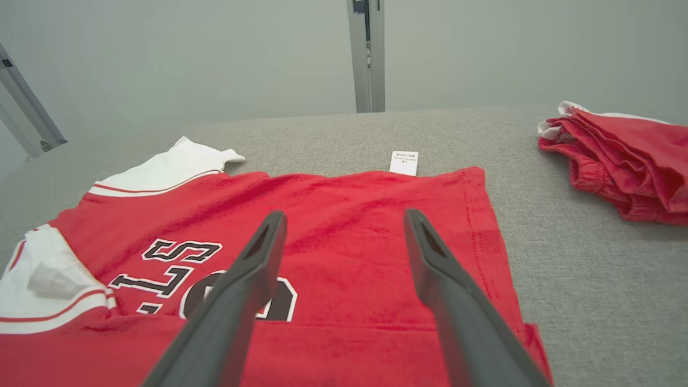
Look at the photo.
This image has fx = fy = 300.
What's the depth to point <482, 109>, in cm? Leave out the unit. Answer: 43.4
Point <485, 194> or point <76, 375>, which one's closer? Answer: point <76, 375>
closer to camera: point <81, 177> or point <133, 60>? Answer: point <81, 177>
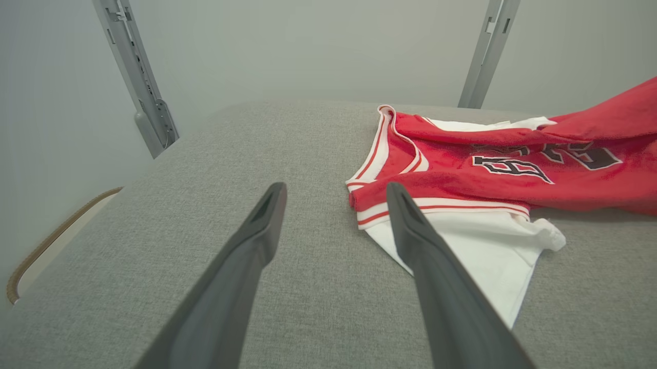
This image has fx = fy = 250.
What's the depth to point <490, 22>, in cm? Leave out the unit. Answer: 62.8
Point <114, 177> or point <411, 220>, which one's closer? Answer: point <411, 220>
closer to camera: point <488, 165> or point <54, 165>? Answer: point <488, 165>
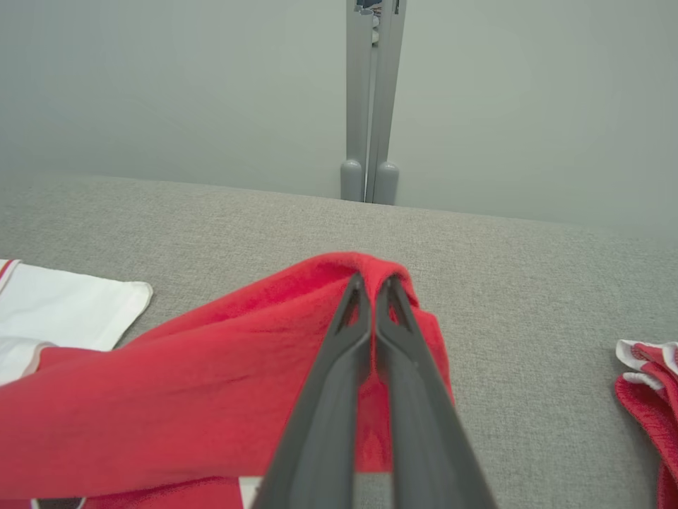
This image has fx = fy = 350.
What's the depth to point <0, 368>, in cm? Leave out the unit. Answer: 21.3
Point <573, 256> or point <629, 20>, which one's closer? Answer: point <573, 256>
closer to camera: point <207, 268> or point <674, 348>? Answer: point <674, 348>
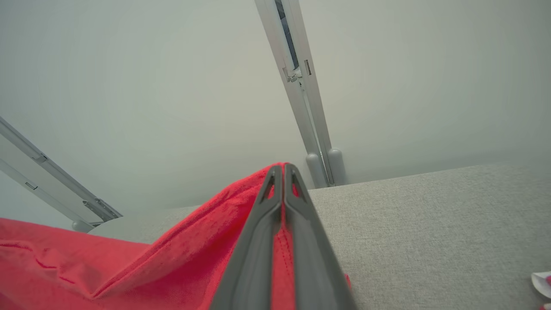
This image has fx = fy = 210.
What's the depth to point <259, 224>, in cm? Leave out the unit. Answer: 7.0
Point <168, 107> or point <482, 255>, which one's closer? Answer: point <482, 255>
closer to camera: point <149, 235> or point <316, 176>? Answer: point <149, 235>
